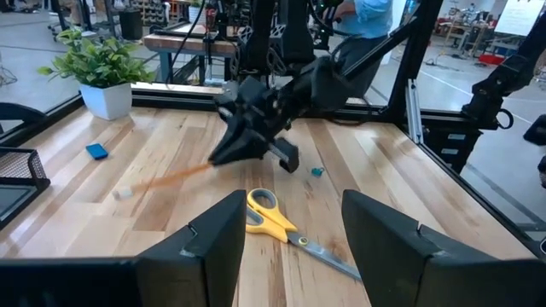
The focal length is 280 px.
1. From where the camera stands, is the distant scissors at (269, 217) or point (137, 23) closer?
the distant scissors at (269, 217)
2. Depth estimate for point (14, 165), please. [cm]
~36.6 centimetres
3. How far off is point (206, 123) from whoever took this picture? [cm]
~57.7 centimetres
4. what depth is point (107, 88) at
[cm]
~50.8 centimetres
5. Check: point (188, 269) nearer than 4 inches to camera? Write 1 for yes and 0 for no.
1
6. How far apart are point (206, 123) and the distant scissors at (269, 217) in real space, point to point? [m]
~0.309 metres
